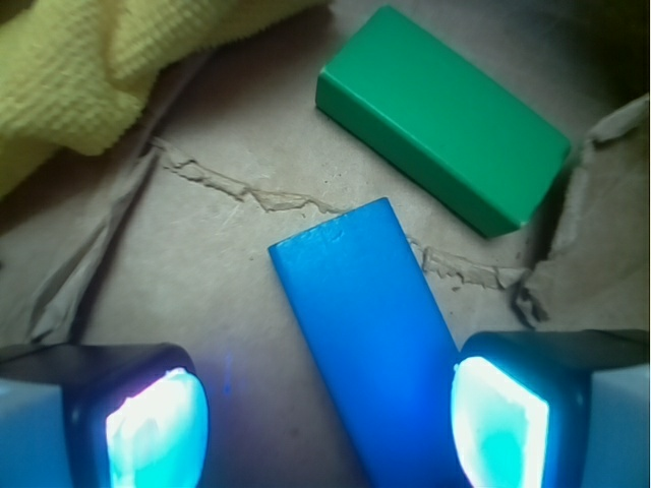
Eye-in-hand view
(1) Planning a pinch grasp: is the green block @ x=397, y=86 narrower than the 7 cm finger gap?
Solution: Yes
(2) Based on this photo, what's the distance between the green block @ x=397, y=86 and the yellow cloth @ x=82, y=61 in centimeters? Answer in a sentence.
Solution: The estimated distance from the yellow cloth @ x=82, y=61 to the green block @ x=397, y=86 is 6.6 cm.
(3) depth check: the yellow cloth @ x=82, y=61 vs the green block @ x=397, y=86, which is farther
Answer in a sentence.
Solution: Of the yellow cloth @ x=82, y=61 and the green block @ x=397, y=86, the more distant from the viewpoint is the green block.
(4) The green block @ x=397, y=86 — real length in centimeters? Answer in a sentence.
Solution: Along its longest axis, the green block @ x=397, y=86 measures 5.9 cm.
